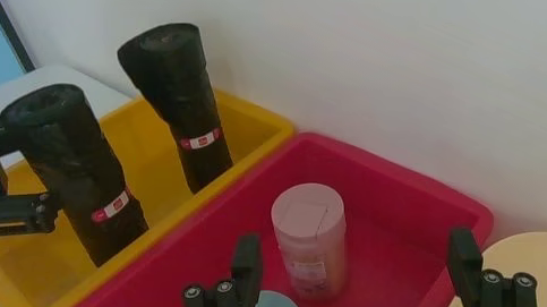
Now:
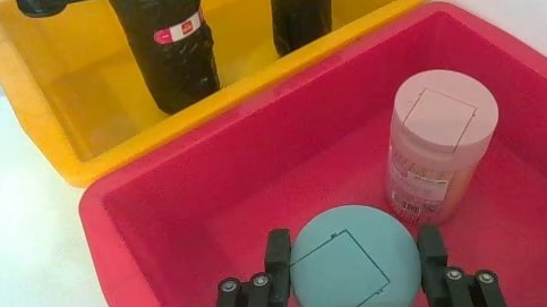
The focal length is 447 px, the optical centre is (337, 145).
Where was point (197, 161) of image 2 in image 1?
[133, 291]
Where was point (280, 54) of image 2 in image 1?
[193, 193]
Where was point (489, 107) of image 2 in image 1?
[336, 202]
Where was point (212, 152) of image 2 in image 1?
[144, 281]
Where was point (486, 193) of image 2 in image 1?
[367, 265]
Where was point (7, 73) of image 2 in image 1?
out of view
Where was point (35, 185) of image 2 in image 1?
out of view
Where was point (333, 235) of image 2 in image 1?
out of view
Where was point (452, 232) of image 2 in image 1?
[346, 302]
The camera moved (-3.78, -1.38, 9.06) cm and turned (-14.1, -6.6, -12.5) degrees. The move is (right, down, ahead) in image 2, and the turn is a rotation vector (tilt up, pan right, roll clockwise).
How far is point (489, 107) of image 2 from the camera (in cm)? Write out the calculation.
Same point in image 1: (336, 202)
Lens distortion: small
Corrected for the turn = (336, 202) rotated by (14.1, 6.6, 12.5) degrees = (387, 96)
Disparity in x = 387 - 489 = -102 px
Pixels from centre = 387 - 337 = 50 px
Depth = (focal length * move right - pixels from centre * move ahead) / disparity = (447 * (-3.78) - 50 * 9.06) / (-102) = (-1689.66 - 453) / (-102) = -2142.66 / (-102) = 21.0 cm
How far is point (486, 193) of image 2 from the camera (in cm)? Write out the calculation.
Same point in image 1: (367, 265)
Lens distortion: small
Corrected for the turn = (367, 265) rotated by (14.1, 6.6, 12.5) degrees = (403, 163)
Disparity in x = 403 - 486 = -83 px
Pixels from centre = 403 - 337 = 66 px
Depth = (focal length * move right - pixels from centre * move ahead) / disparity = (447 * (-3.78) - 66 * 9.06) / (-83) = (-1689.66 - 597.96) / (-83) = -2287.62 / (-83) = 27.6 cm
